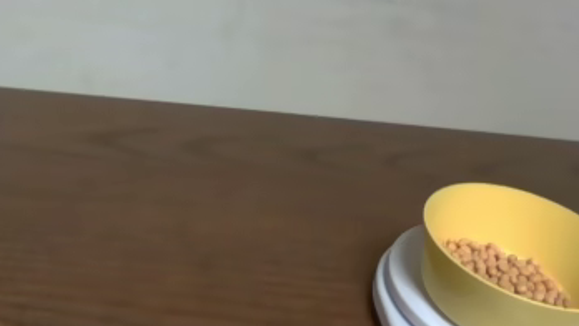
[request] what depth is the spot at (420, 242) at
[reply] 36.3 cm.
[request] Figure out the depth difference between the spot at (423, 100) and the closer spot at (30, 246)
[reply] 31.4 cm.
[request] Is it the spot at (405, 218) or the spot at (217, 232) that's farther from the camera?
[reply] The spot at (405, 218).
[request] What's the 3D distance the spot at (405, 218) to the spot at (423, 100)?
[reply] 23.8 cm.
[request] Could you check which is nearer to the camera, the spot at (343, 253) or the spot at (438, 115)?
[reply] The spot at (343, 253).
[request] I'd like to know the distance between the spot at (420, 242) and the spot at (438, 115).
[reply] 34.6 cm.
